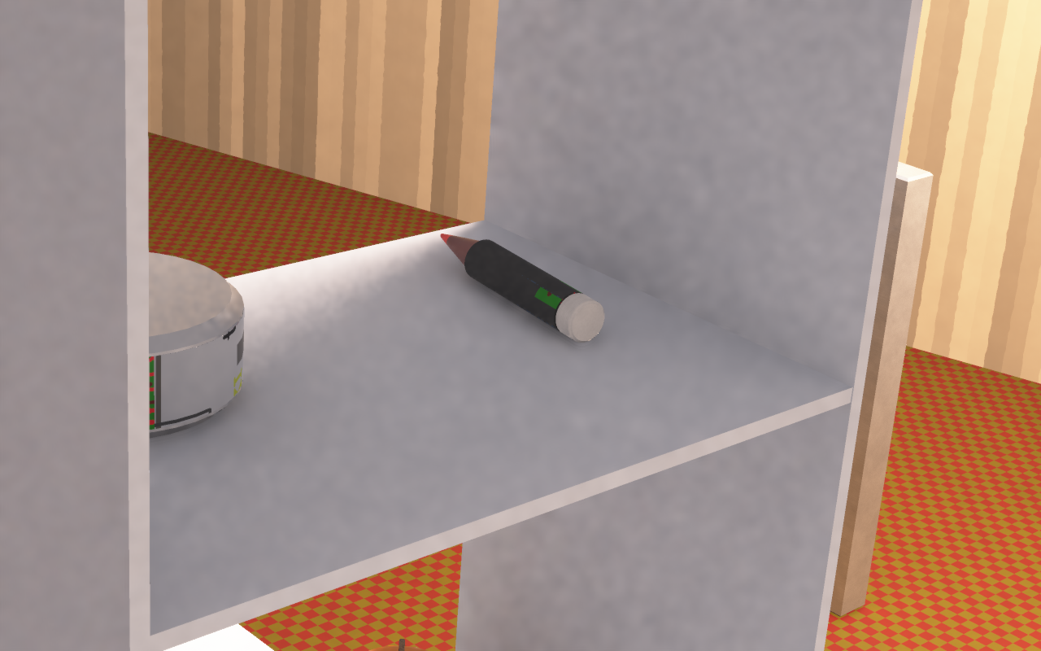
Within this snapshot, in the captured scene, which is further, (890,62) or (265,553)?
(890,62)

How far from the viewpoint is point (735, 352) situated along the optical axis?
71.0cm

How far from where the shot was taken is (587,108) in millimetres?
762

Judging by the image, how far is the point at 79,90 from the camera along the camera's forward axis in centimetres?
46.2

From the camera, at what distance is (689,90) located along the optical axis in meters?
0.719

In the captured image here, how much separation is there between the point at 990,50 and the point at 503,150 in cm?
313.7

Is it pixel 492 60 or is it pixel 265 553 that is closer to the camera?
pixel 265 553

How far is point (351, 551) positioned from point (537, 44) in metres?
0.289

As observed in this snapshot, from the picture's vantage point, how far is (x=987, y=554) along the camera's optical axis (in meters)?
3.232

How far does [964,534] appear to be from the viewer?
10.804ft

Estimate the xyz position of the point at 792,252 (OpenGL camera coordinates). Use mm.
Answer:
(98, 26, -697)

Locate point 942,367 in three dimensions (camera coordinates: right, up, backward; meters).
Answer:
(0.862, -0.086, -3.958)

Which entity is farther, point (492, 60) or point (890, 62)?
point (492, 60)

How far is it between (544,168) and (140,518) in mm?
336

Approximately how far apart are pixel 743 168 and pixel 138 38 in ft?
1.025

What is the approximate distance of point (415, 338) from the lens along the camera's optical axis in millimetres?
701

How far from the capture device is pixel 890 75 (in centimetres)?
64.7
